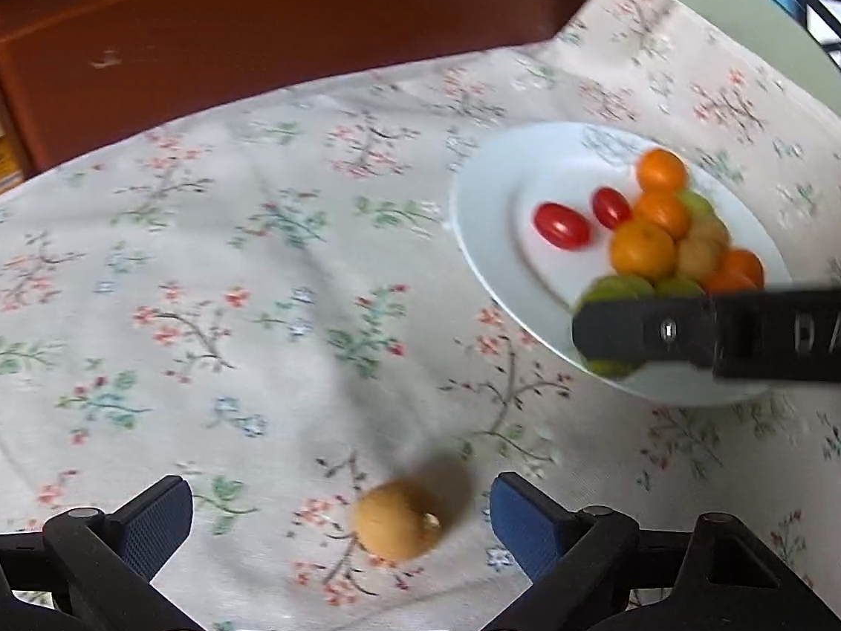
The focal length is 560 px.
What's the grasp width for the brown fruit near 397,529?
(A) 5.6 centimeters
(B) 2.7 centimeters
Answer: B
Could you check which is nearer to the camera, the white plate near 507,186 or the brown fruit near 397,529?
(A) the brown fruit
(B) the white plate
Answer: A
